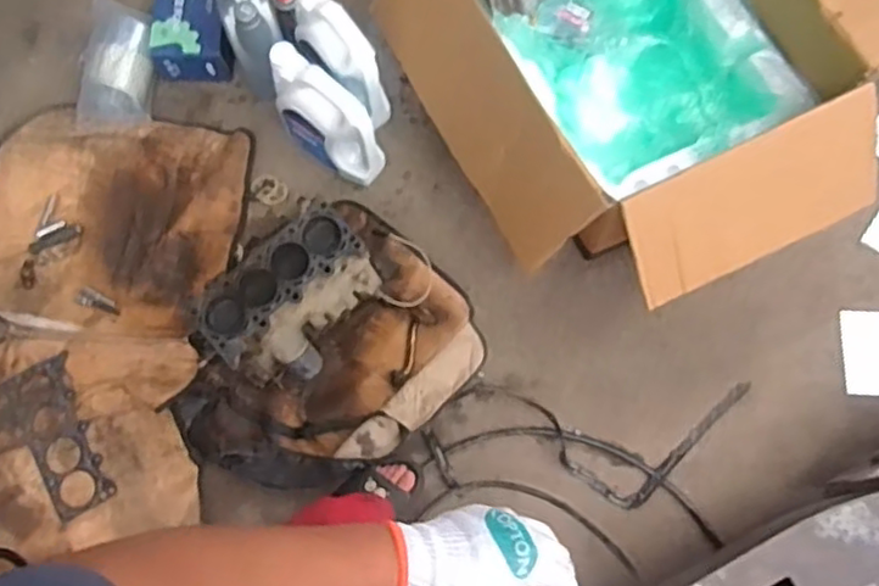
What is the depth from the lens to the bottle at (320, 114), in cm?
149.9
